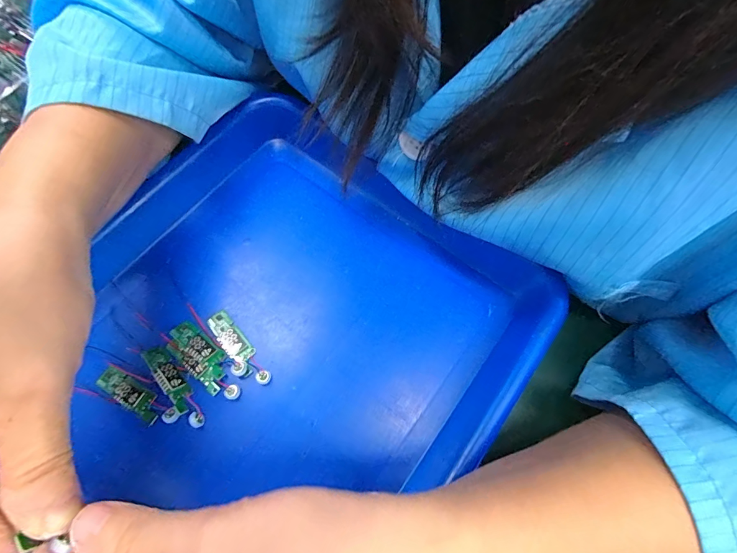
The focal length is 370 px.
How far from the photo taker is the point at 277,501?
0.391 feet

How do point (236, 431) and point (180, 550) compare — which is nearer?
point (180, 550)

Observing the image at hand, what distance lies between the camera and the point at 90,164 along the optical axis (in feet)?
0.528

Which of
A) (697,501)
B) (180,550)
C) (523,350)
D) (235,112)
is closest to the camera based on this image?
(180,550)

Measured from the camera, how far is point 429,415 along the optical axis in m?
0.212

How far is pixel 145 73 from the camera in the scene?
187 millimetres

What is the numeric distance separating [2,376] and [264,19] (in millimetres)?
193

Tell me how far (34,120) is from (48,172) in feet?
0.141

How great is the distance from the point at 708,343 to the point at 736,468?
48 mm

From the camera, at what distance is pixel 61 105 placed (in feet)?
0.552

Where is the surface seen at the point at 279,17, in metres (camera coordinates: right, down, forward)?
(-0.044, -0.128, 0.182)

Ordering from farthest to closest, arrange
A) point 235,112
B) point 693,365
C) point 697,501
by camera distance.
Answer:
point 235,112 > point 693,365 > point 697,501

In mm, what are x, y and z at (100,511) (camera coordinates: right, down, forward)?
(-91, 80, 125)

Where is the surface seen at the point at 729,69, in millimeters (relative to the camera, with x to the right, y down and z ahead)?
(102, -59, 105)

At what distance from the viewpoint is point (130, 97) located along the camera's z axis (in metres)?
0.182

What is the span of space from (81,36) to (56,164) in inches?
3.54

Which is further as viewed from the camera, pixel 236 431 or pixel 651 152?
pixel 236 431

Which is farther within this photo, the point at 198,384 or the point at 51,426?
the point at 198,384

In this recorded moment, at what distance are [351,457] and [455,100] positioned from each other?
19.1 centimetres

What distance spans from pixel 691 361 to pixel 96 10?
1.115 feet

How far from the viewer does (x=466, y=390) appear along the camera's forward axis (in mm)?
211

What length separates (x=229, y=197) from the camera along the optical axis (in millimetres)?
257

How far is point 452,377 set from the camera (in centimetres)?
21.9
